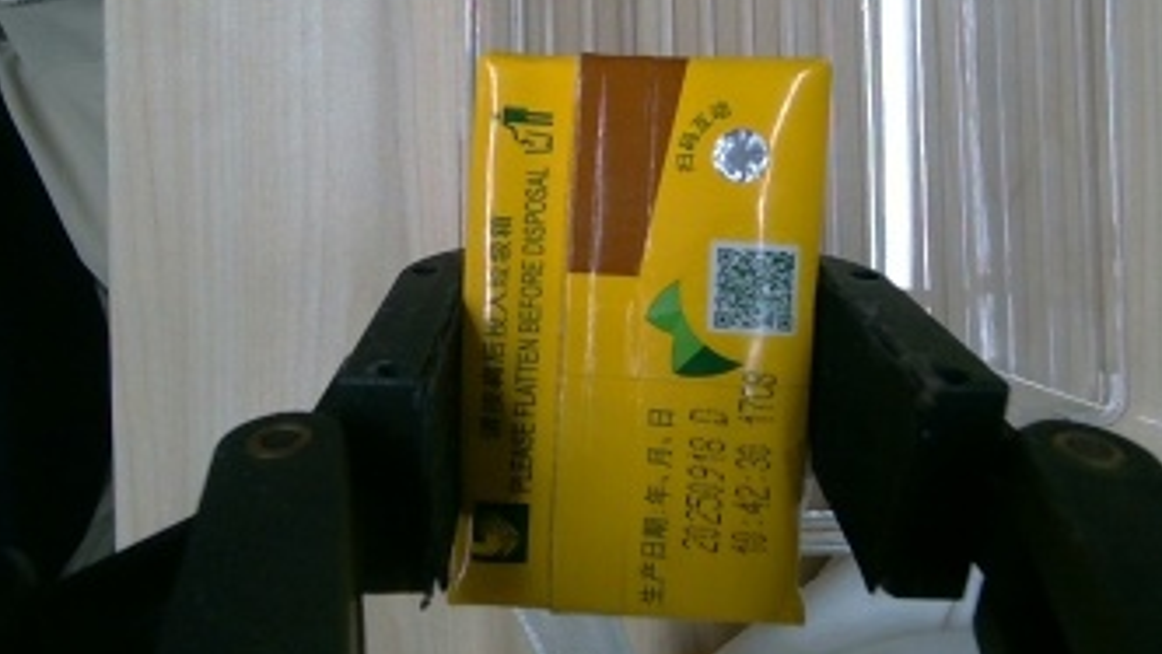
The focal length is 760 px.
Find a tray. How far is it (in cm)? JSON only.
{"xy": [1006, 96], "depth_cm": 19.3}
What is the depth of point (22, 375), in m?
0.271
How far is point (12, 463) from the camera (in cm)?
26.7
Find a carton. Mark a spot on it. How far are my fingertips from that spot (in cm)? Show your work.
Where the fingertips would meet: at (619, 296), depth ~ 11.2 cm
Carton: at (642, 333), depth ~ 6.9 cm
Ahead = object depth - fingertip depth = 6.9 - 11.2 = -4.3 cm
Right of the fingertips ~ -0.1 cm
Down from the fingertips ~ 0.1 cm
Straight-line distance = sqrt(ahead**2 + right**2 + down**2) = sqrt((-4.3)**2 + (-0.1)**2 + 0.1**2) = 4.3 cm
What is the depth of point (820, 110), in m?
0.070
